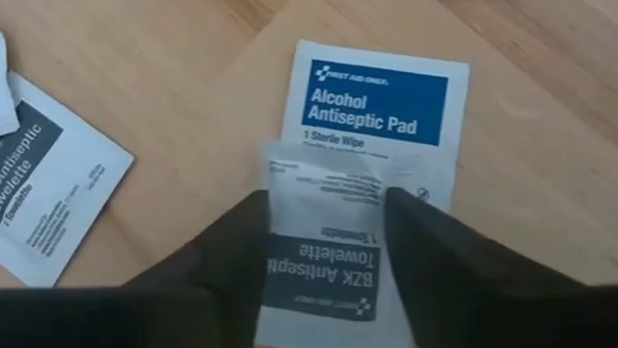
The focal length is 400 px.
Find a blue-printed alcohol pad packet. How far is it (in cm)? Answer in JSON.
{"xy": [384, 112], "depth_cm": 11.4}
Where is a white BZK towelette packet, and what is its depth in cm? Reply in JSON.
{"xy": [327, 238], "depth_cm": 11.2}
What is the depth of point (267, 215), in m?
0.093
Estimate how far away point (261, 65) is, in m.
0.121
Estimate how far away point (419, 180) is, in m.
0.110
